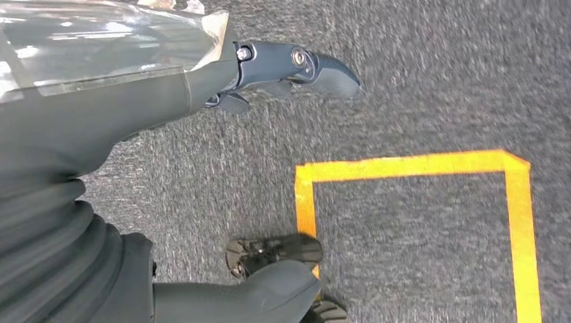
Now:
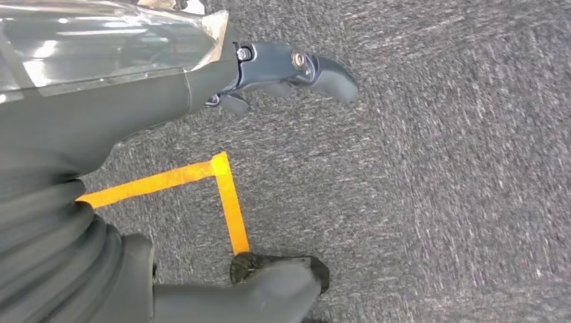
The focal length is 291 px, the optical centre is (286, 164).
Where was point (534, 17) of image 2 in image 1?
out of view
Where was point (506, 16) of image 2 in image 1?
out of view
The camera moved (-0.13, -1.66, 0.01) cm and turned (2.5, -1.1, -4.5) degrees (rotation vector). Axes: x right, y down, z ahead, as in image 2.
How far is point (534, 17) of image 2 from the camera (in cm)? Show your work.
In image 1: out of view, so can't triangulate
Estimated depth ≈ 44.2 cm
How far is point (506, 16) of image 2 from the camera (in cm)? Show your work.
In image 1: out of view, so can't triangulate
Estimated depth ≈ 44.8 cm
